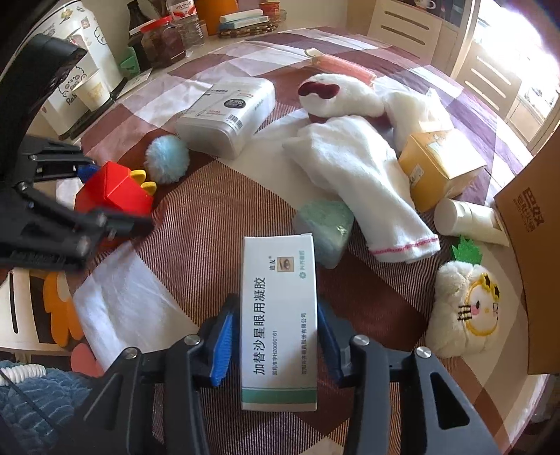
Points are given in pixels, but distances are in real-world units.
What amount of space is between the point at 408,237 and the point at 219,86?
204 mm

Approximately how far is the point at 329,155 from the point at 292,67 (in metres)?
0.235

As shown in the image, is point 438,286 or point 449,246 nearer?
point 438,286

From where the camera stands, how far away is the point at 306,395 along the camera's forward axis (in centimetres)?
7.8

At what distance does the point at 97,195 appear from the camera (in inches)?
4.56

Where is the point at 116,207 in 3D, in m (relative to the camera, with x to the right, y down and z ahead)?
(-0.116, -0.025, 0.124)

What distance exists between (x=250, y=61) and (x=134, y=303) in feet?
1.245

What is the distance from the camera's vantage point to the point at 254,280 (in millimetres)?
100

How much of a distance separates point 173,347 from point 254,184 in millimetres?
130

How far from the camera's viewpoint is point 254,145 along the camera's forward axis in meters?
0.180

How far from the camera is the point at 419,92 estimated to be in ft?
0.735

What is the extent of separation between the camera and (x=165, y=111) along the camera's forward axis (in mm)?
222

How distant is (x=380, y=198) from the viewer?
0.114m

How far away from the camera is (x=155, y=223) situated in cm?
15.7

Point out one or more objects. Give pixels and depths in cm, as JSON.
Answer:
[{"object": "cloth", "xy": [217, 217], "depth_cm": 15.6}]

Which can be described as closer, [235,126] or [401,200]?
[401,200]

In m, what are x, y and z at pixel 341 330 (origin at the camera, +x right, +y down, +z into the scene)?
(0.027, 0.037, 0.081)

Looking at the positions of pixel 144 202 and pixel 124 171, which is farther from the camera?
pixel 144 202
